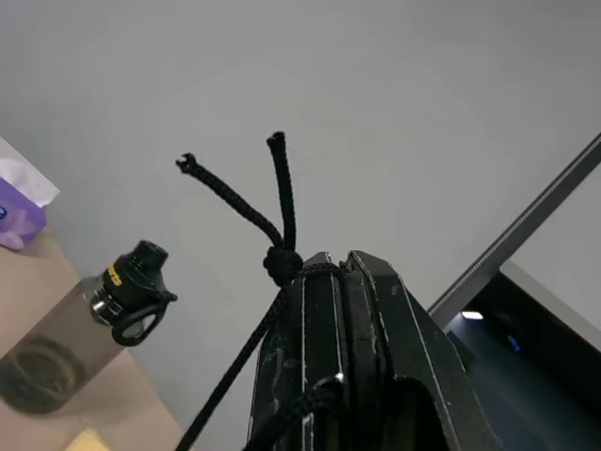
The actual distance between point (372, 274) and point (64, 381) is close to 0.335 m.
Straight-line distance, point (272, 357) to point (58, 309): 0.309 m.
Going straight from point (102, 300) to point (273, 370) covers 0.280 m.
Between point (102, 300) and point (435, 314), the one closer to the camera is point (102, 300).
